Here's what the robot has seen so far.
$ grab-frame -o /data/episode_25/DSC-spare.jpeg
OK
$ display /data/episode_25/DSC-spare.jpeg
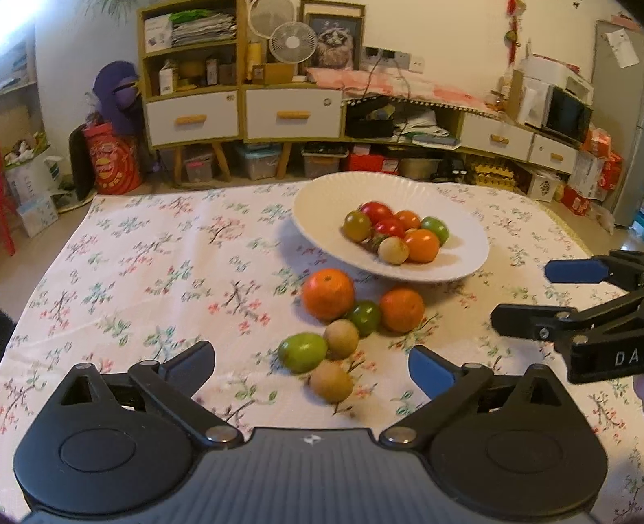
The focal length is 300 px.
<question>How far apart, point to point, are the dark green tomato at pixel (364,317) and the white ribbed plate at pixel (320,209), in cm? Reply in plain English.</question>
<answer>The distance is about 14.6 centimetres.</answer>
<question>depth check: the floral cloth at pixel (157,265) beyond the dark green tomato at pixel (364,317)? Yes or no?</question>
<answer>Yes</answer>
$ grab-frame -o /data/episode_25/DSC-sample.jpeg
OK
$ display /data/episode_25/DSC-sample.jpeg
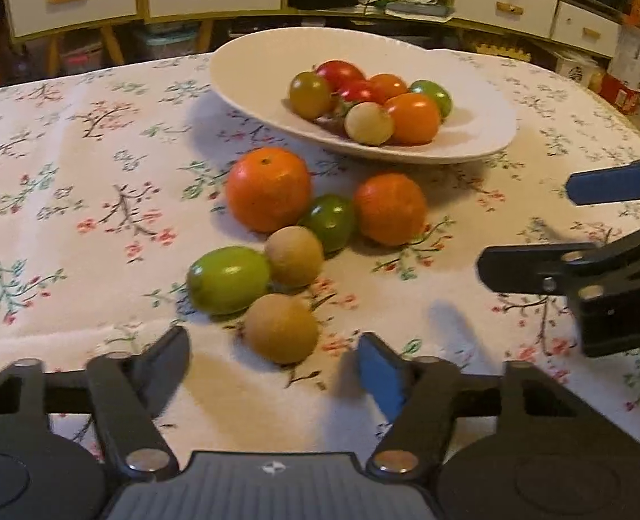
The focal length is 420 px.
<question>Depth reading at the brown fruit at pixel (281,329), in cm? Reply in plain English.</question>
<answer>The brown fruit at pixel (281,329) sits about 15.0 centimetres away.</answer>
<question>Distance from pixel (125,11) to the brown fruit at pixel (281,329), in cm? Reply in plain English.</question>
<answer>Estimated: 111.2 centimetres.</answer>
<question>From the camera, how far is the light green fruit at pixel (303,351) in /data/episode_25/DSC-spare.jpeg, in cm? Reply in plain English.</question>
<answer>Depth: 19.9 centimetres.</answer>
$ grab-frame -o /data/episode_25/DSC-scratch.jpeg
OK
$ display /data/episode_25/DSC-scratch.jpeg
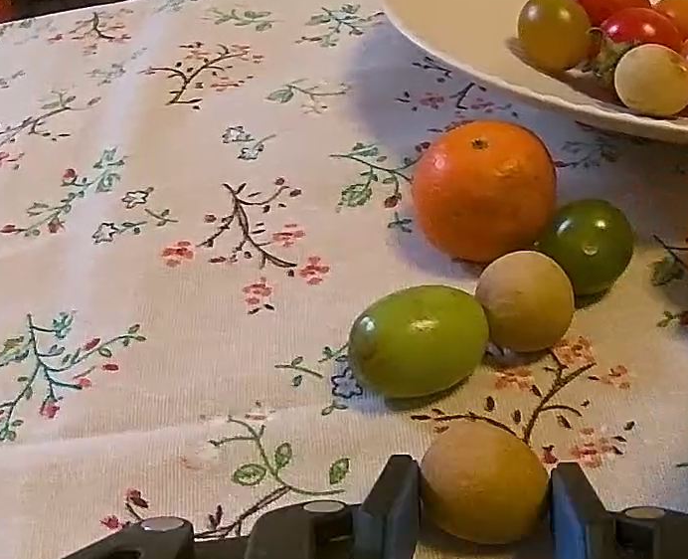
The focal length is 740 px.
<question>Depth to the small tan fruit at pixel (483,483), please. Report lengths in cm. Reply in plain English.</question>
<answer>It's about 14.0 centimetres away.</answer>
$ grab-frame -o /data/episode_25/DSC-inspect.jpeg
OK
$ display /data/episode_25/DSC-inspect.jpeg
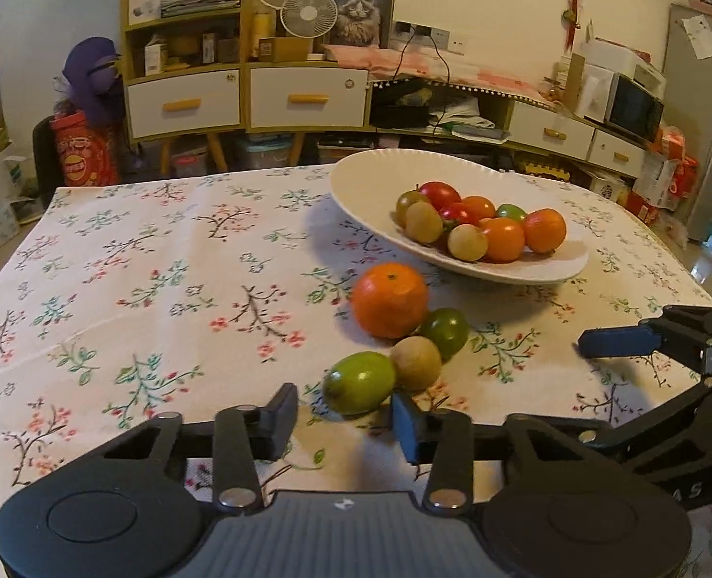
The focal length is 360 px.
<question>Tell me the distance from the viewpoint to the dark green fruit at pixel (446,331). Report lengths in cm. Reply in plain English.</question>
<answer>Roughly 18.1 centimetres.</answer>
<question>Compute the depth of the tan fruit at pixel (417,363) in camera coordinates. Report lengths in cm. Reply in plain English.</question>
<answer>Roughly 16.6 centimetres.</answer>
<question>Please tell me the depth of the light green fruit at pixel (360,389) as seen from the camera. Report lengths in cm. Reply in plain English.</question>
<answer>The depth is 14.9 centimetres.</answer>
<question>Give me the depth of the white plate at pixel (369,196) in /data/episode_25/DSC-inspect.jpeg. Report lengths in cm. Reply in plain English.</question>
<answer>27.7 centimetres, roughly.</answer>
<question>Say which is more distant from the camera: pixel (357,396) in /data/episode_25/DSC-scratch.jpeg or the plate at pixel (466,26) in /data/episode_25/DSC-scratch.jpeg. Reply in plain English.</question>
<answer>The plate at pixel (466,26) in /data/episode_25/DSC-scratch.jpeg is the more distant one.</answer>
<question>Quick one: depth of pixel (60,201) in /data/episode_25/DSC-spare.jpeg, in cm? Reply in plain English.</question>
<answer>About 100.7 centimetres from the camera.</answer>
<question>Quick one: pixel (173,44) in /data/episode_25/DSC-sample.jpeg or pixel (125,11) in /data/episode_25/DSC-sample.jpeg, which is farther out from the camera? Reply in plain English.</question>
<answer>Pixel (173,44) in /data/episode_25/DSC-sample.jpeg is the more distant one.</answer>
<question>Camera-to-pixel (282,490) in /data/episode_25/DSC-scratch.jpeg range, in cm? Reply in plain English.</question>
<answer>17.3 centimetres.</answer>
